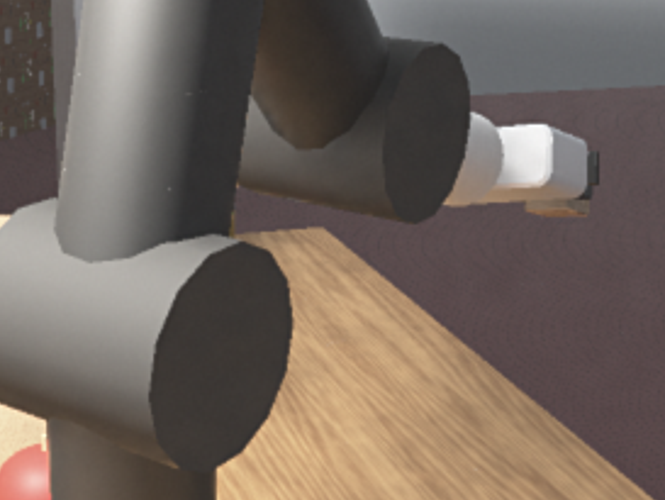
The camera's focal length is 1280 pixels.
Relative to the camera, is the point at [425, 113] nearer than the point at [88, 374]?
(a) Yes (b) No

(b)

Can you tell how far the point at [159, 106] is from the camera?
(a) 103.0 cm (b) 394.3 cm (c) 52.7 cm (d) 201.6 cm

(c)

Depth estimate for the point at [110, 28], please.
(a) 175.7 cm (b) 52.9 cm (c) 96.4 cm

(b)

What's the distance from my viewpoint to the point at [186, 318]?
(a) 28.5 cm (b) 51.8 cm (c) 94.1 cm

(b)

With the point at [310, 40] as zero, what's the depth of the point at [656, 442]?
(a) 191.5 cm (b) 107.7 cm (c) 60.5 cm (d) 34.0 cm

(a)

